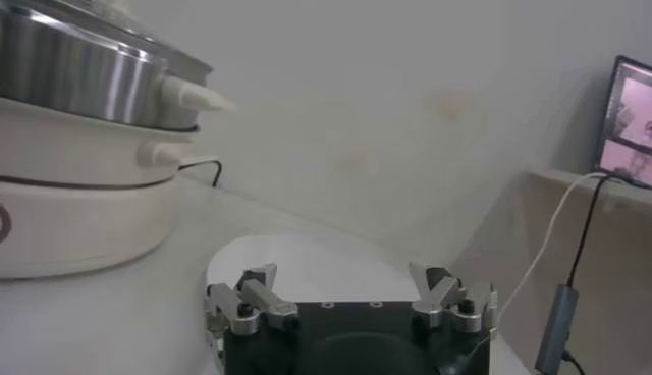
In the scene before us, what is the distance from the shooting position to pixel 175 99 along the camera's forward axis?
296mm

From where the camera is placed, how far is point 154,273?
0.355 meters

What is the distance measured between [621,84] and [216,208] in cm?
80.7

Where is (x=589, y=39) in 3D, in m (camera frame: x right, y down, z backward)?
(0.528, -0.312, -0.672)

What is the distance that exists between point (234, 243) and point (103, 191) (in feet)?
0.561

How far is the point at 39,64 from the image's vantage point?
0.228 m

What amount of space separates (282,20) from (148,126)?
47.2cm

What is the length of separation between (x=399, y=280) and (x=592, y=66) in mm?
601

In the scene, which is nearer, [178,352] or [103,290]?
[178,352]

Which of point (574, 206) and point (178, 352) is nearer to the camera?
point (178, 352)

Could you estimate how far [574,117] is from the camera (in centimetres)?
69.8

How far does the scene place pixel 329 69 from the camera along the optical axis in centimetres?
68.2

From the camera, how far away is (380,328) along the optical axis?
0.147 m

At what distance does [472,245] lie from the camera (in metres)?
0.747

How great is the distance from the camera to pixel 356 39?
0.672 meters

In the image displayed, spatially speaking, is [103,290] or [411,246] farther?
[411,246]

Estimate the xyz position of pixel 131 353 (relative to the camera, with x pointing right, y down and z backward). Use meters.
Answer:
(-0.149, 0.121, -0.252)

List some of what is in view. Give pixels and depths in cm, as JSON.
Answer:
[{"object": "steamer", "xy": [71, 83], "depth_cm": 24.2}]
